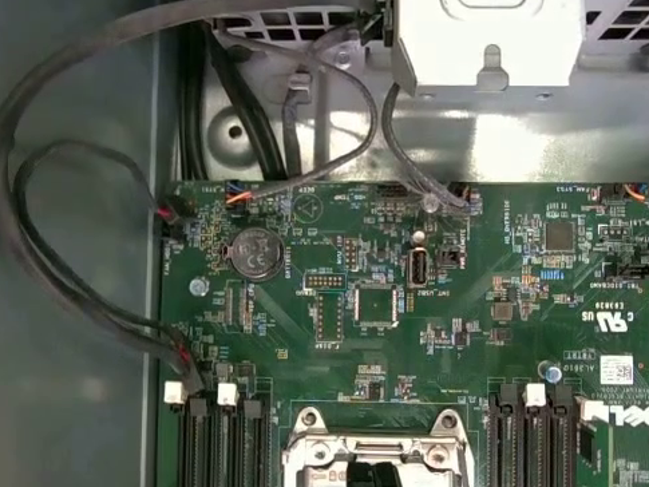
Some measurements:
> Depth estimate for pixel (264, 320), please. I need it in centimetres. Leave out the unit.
21.7
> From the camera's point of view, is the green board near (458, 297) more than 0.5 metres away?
no
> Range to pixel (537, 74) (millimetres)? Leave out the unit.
134
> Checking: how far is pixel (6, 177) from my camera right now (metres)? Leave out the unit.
0.125
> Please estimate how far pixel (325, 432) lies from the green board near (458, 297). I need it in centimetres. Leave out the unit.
7.6
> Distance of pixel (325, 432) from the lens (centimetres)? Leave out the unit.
20.9
